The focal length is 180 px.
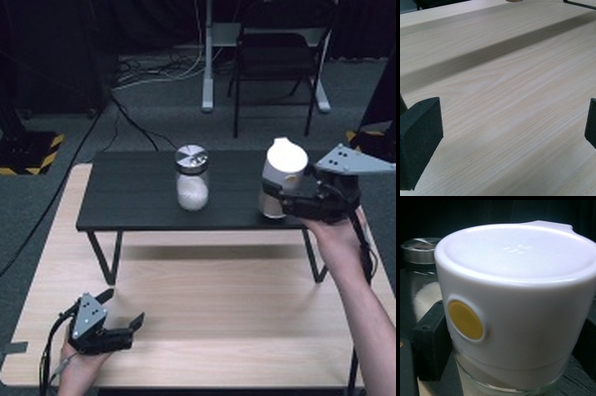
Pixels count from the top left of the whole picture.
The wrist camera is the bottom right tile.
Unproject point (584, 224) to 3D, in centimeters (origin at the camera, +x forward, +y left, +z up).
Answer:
(263.4, -127.5, 107.4)

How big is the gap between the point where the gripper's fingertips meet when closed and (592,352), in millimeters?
52

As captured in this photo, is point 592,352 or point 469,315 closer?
point 469,315

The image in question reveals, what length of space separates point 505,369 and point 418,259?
8.42 inches

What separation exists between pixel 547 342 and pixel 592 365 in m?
0.034

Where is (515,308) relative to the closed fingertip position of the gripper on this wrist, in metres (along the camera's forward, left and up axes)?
(-0.059, 0.000, 0.003)

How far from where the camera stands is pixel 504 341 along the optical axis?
0.061m

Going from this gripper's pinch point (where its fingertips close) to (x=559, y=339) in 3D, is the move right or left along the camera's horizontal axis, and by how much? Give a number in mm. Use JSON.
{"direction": "right", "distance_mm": 17}

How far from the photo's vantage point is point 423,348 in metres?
0.073

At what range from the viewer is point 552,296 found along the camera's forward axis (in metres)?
0.053

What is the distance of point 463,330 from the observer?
66 millimetres

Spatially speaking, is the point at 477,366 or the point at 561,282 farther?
the point at 477,366

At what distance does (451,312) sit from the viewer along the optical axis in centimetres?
6.6

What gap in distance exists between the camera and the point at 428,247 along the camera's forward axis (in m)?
0.244

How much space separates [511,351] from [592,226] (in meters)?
3.061

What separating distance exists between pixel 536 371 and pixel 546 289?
3.8 cm

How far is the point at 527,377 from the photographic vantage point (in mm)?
73

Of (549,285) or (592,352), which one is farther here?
(592,352)

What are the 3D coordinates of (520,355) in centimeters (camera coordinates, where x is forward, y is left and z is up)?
(6.5, -0.8, -2.1)

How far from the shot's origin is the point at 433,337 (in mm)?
72

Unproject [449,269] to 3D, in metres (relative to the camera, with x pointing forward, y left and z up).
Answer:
(0.057, 0.016, 0.009)

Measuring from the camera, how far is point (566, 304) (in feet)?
0.184
